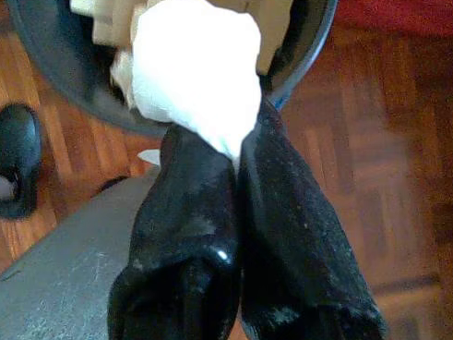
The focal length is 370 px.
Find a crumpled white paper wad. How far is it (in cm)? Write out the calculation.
Location: (194, 71)
Opposite edges: (170, 122), (225, 8)
Size in pixels = sqrt((225 - 170)^2 + (122 - 8)^2) = 127 px
Actual size: about 2.5 cm
Depth = focal length * actual size / size in pixels = 370 * 2.5 / 127 = 7.3 cm
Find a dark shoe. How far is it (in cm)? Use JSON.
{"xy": [17, 145], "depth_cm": 62.2}
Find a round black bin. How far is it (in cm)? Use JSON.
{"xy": [41, 42], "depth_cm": 35.0}
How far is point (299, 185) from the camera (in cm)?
6.1
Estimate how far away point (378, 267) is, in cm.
70.9
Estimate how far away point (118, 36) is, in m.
0.47
